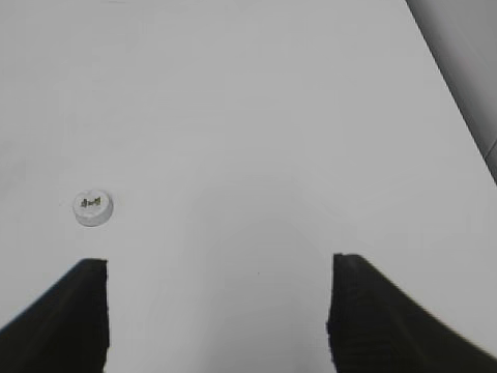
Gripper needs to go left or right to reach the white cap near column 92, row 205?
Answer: Left
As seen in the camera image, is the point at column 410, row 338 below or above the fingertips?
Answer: Below
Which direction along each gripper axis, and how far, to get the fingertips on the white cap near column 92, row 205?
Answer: 9.5 cm to the left / 10.2 cm down / 25.3 cm forward
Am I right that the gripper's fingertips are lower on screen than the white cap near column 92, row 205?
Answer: Yes
